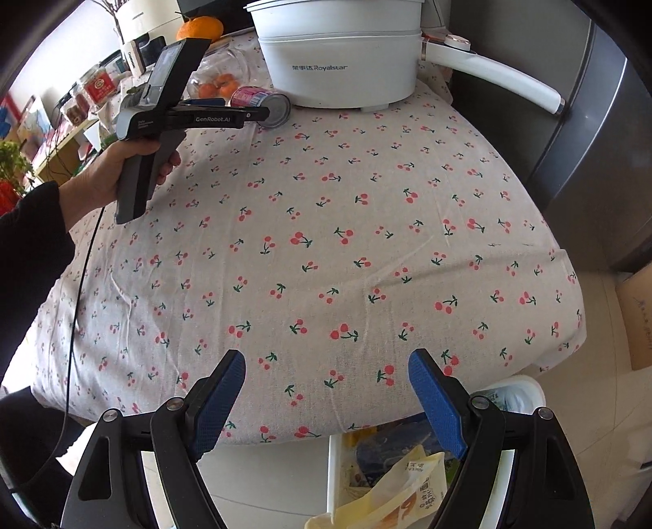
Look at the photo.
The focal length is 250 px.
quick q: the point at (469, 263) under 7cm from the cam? No.
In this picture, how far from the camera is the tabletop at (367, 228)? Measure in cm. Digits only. 19.7
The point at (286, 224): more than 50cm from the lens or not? No.
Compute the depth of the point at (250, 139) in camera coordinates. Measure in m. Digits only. 0.268
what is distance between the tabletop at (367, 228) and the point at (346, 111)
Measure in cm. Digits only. 19.6
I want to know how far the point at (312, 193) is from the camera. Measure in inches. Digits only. 8.6
